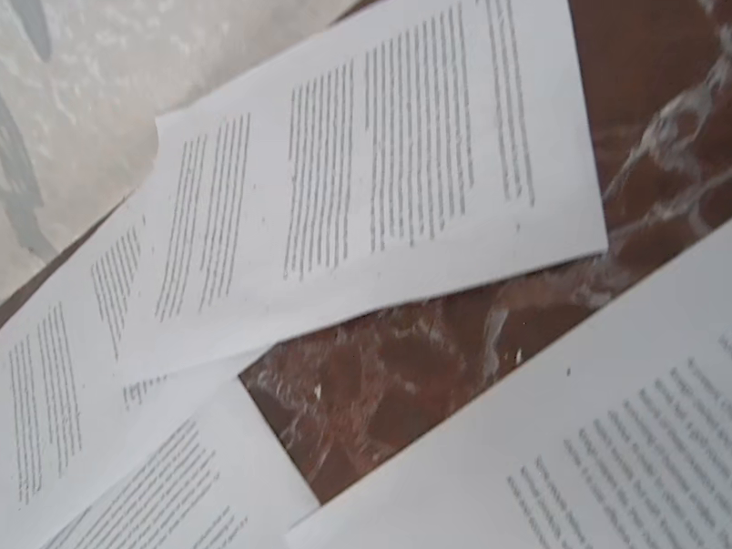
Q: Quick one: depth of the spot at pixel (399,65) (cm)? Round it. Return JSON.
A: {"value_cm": 38}
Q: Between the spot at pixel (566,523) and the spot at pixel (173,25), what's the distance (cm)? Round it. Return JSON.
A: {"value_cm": 39}
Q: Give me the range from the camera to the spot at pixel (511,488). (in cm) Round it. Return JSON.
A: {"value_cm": 23}
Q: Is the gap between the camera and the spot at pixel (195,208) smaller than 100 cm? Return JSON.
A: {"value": true}
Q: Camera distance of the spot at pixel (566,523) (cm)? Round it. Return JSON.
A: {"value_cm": 21}
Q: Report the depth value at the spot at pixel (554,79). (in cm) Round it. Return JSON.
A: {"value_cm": 32}
